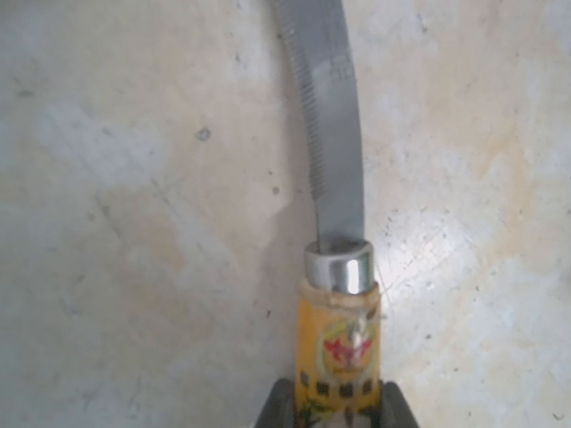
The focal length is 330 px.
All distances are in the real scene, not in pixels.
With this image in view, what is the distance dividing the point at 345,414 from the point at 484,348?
0.193 ft

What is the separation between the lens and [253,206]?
8.1 cm

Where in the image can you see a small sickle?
[336,325]

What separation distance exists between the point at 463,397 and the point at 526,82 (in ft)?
0.301

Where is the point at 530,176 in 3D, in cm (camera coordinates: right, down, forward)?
(7.2, -1.0, 8.9)

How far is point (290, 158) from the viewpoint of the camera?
0.262 ft

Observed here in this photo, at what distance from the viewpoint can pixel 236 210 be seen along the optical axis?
8.1 cm

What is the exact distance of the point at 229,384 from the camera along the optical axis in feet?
0.295

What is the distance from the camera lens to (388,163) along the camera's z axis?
8.4 cm

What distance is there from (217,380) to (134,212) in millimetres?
45

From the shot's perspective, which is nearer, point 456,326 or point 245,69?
point 245,69

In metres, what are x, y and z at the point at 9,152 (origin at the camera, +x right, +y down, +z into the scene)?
(-0.054, -0.012, 0.073)

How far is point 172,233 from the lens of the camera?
0.264 feet

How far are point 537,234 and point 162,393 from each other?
113 millimetres

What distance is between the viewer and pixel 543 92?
8.4 centimetres

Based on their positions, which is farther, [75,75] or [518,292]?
[518,292]

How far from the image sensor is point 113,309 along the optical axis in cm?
8.3
